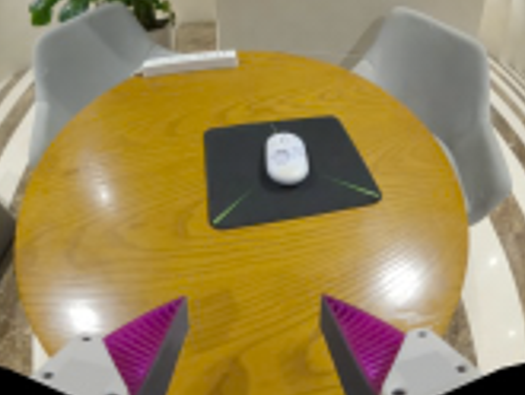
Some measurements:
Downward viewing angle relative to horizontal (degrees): 53
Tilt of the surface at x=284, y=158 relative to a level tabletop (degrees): 3
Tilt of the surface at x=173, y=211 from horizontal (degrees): 0
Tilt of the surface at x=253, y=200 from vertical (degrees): 90
